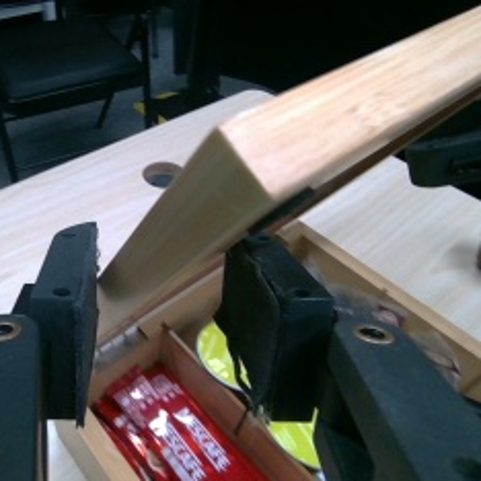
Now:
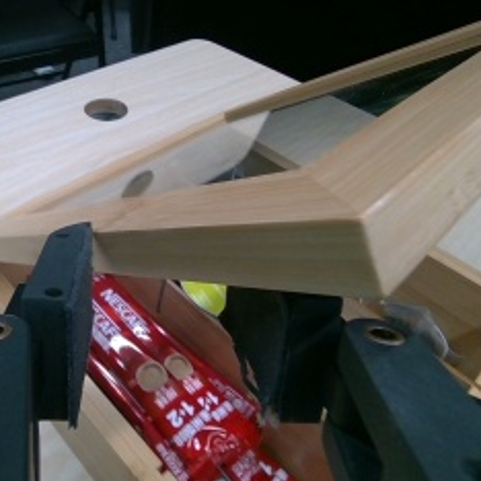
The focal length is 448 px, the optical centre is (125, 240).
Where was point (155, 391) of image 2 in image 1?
out of view
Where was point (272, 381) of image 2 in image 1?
on the gripper
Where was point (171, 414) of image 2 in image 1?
out of view
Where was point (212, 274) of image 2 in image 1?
on the gripper
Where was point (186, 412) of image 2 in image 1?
out of view
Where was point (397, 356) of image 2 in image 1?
on the gripper
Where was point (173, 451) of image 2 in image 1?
out of view
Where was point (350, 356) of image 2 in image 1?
on the gripper
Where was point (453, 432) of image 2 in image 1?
on the gripper
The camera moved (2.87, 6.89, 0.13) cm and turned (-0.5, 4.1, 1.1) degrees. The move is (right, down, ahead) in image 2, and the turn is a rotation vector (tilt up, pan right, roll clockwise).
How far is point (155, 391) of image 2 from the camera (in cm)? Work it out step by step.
Match in image 1: out of view, so can't triangulate
Estimated depth ≈ 21.5 cm
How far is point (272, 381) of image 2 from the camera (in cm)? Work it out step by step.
Match in image 1: it moves with the camera, so can't triangulate
Estimated depth ≈ 8.2 cm
